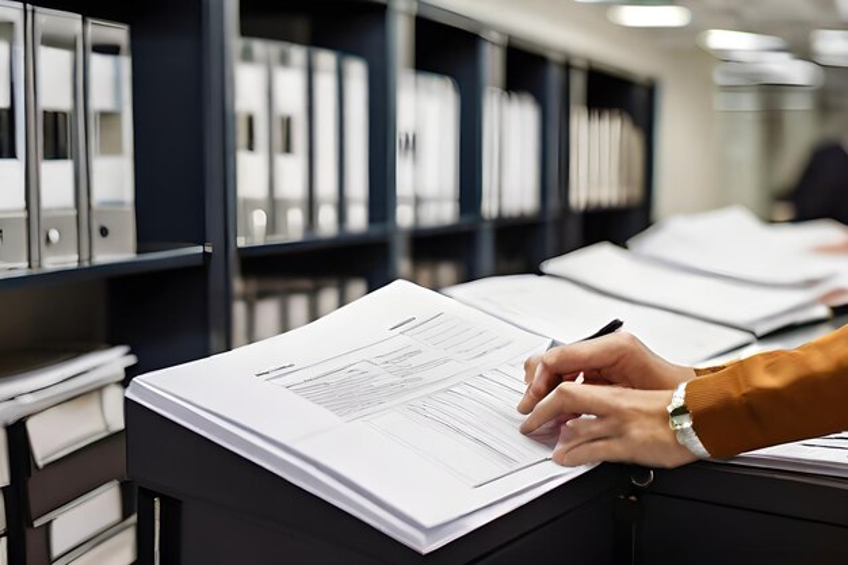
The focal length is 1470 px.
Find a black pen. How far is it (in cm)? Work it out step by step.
Location: (595, 335)
Edge pixels: (549, 348), (623, 323)
Size in the image = √((623 − 549)² + (348 − 323)²) = 78 px
Real size ≈ 6.9 cm
Distance = focal length × real size / size in the image = 1470 × 6.9 / 78 = 130.0 cm
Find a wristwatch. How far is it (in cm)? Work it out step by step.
Location: (684, 423)
Edge pixels: (675, 389), (701, 458)
Size in the image = √((701 − 675)² + (458 − 389)²) = 74 px
Real size ≈ 6.0 cm
Distance = focal length × real size / size in the image = 1470 × 6.0 / 74 = 119.2 cm
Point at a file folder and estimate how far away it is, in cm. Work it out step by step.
Location: (57, 136)
Edge pixels: (54, 11), (60, 263)
Size in the image = √((60 − 54)² + (263 − 11)²) = 252 px
Real size ≈ 27.9 cm
Distance = focal length × real size / size in the image = 1470 × 27.9 / 252 = 162.8 cm
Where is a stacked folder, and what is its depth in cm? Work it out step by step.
Location: (300, 141)
Edge pixels: (297, 46), (302, 236)
Size in the image = √((302 − 297)² + (236 − 46)²) = 190 px
Real size ≈ 27.4 cm
Distance = focal length × real size / size in the image = 1470 × 27.4 / 190 = 212.0 cm
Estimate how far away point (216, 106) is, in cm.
182.0
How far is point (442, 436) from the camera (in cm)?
118.2
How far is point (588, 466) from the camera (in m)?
1.19
